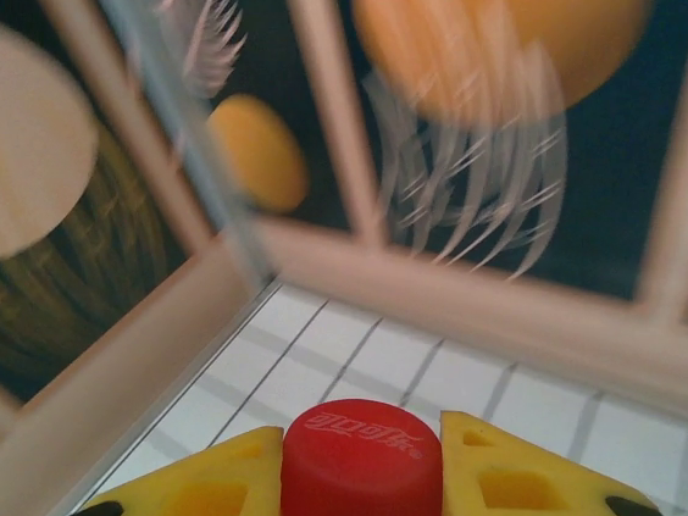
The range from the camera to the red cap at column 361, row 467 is 3 in.
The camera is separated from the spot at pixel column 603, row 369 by 22 in.
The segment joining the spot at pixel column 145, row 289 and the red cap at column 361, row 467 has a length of 27 in.
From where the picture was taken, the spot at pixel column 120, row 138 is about 25 in away.
